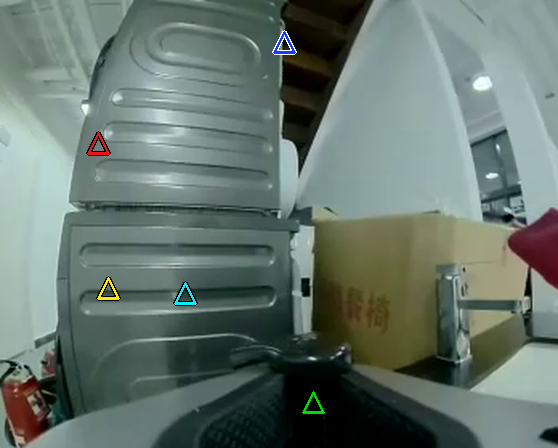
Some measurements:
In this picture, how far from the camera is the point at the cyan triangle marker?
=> Around 18.5 inches.
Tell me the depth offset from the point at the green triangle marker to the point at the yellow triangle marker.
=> Around 13.1 inches.
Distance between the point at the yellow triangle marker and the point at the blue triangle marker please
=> Around 68.5 inches.
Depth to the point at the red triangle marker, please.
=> Around 18.2 inches.
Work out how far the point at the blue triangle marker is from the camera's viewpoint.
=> Around 57.5 inches.
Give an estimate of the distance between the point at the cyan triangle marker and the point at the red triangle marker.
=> Around 14.6 inches.
